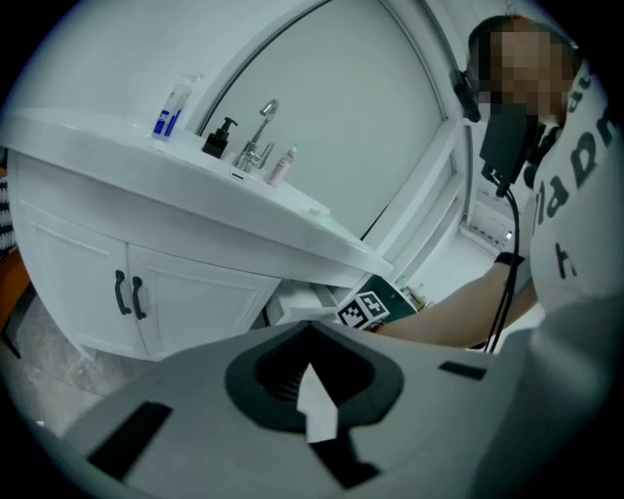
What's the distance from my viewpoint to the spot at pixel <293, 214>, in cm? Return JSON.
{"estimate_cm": 20.1}
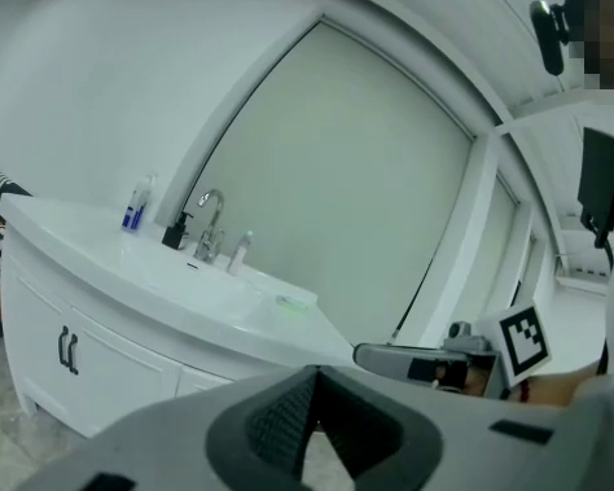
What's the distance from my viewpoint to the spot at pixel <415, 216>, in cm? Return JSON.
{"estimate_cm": 124.5}
